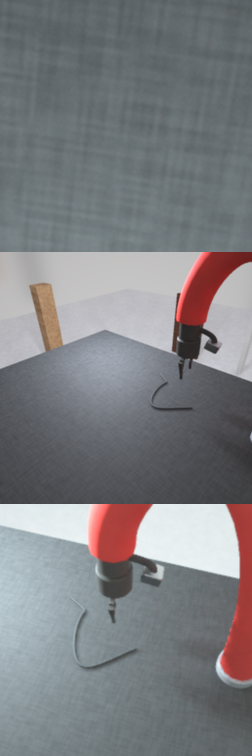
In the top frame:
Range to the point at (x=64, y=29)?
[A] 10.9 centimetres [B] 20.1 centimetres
[B] 20.1 centimetres
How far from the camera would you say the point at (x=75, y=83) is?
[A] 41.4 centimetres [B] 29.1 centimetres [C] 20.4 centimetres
[C] 20.4 centimetres
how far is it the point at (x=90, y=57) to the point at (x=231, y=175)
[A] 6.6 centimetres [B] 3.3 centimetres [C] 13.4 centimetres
[A] 6.6 centimetres
